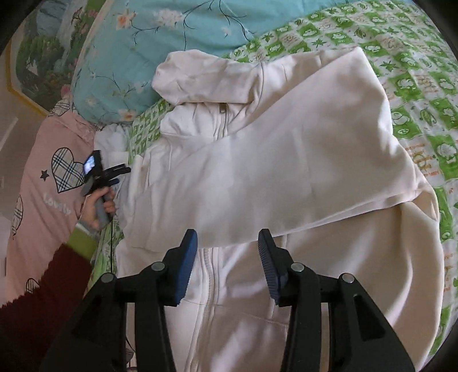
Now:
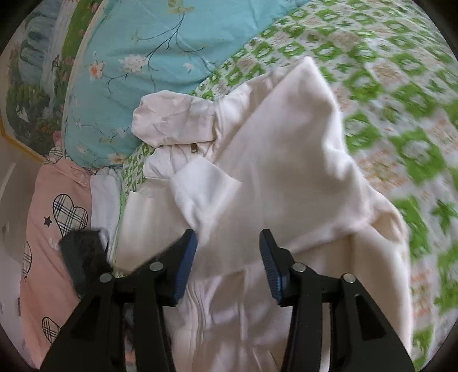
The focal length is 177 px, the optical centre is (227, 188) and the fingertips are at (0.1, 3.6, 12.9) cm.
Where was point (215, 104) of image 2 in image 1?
[259, 67]
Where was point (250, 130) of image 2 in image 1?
[294, 100]
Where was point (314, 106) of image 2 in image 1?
[365, 90]
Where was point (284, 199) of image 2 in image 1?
[332, 166]
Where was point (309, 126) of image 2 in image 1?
[358, 107]
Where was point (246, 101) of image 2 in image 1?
[289, 72]
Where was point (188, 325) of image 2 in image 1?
[196, 299]
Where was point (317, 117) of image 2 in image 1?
[368, 101]
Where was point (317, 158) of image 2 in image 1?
[369, 135]
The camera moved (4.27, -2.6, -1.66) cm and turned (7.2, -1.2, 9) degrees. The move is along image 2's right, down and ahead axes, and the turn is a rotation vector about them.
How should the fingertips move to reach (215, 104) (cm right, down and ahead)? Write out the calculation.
In image 1: (259, 67)
Lens distortion: too large to triangulate
Depth by eye ≈ 24.9 cm
Right of the camera ≈ -1.8 cm
Down from the camera ≈ -13.0 cm
Offset = (right, down, depth) − fingertips = (-1.8, -13.0, 24.9) − (0.1, 3.6, 12.9) = (-1.9, -16.6, 12.0) cm
Between the fingers? no
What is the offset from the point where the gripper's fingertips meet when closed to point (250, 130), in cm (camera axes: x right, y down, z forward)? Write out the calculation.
In image 1: (294, 100)
Lens distortion: too large to triangulate
Depth by eye ≈ 21.4 cm
Right of the camera ≈ 3.0 cm
Down from the camera ≈ -7.4 cm
Offset = (right, down, depth) − fingertips = (3.0, -7.4, 21.4) − (0.1, 3.6, 12.9) = (2.9, -11.0, 8.5) cm
Between the fingers? no
